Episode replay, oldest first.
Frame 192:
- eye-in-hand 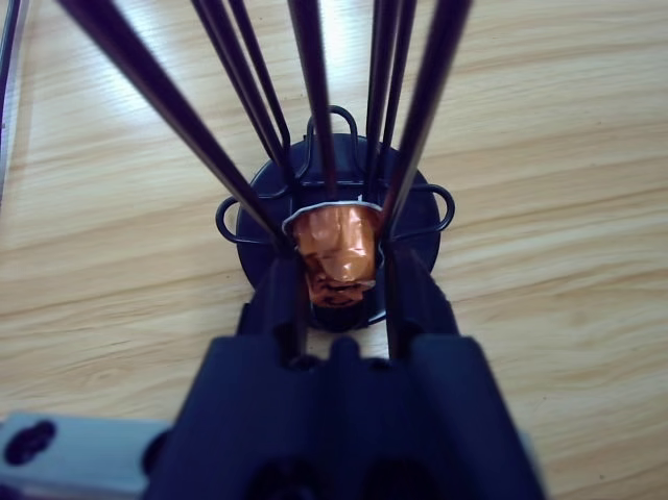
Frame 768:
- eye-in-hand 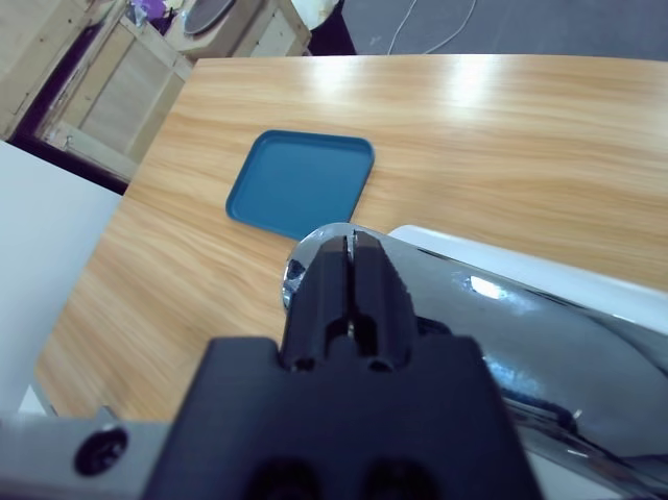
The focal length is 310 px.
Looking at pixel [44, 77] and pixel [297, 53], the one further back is pixel [297, 53].
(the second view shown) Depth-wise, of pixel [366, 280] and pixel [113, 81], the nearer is pixel [366, 280].
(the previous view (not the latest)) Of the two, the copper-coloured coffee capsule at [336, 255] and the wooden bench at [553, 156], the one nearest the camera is the copper-coloured coffee capsule.
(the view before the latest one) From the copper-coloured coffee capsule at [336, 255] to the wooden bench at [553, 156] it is 16.2cm.
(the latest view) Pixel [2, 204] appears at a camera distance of 55.4cm.
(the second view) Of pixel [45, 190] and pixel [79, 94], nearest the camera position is pixel [45, 190].
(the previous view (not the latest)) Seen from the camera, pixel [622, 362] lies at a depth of 16.2cm.
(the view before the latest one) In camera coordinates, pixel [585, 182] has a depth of 17.9cm.
